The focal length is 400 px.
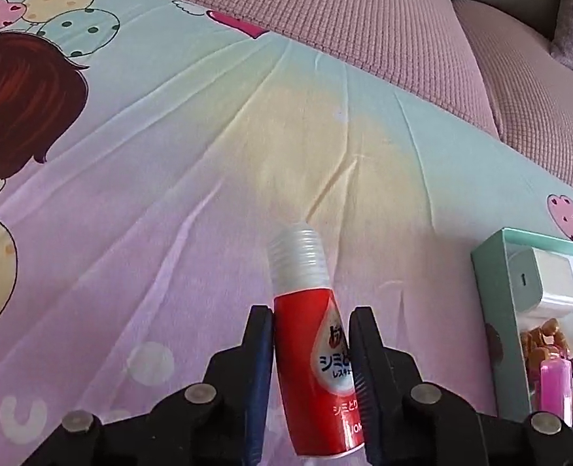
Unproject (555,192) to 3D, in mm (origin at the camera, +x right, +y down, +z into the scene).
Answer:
(250, -36, 314)

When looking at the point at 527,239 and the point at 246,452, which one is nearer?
the point at 246,452

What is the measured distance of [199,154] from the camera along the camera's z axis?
207 millimetres

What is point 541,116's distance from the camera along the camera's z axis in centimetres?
42.4

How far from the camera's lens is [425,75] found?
0.37 metres

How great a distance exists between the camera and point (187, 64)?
0.24 m

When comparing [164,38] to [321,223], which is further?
[164,38]

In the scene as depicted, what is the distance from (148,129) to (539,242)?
0.25 metres

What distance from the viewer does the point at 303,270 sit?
0.12m

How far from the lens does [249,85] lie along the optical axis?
24.5 cm

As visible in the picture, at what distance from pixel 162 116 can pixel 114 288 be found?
4.00 inches

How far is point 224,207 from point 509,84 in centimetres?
47.4

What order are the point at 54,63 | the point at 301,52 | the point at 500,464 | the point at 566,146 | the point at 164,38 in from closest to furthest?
1. the point at 500,464
2. the point at 54,63
3. the point at 164,38
4. the point at 301,52
5. the point at 566,146

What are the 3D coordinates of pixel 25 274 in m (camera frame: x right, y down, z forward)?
(-0.113, 0.019, 0.147)

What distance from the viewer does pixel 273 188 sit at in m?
0.21

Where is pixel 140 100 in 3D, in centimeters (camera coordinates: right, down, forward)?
(-8.4, -7.5, 21.1)

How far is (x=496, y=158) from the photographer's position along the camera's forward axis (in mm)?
304

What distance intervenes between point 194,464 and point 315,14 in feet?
1.25

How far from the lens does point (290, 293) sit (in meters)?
0.12

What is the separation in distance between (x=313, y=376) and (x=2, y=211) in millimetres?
156

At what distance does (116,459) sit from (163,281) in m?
0.10

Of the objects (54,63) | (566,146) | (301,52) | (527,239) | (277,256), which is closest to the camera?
(277,256)

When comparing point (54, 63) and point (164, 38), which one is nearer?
point (54, 63)
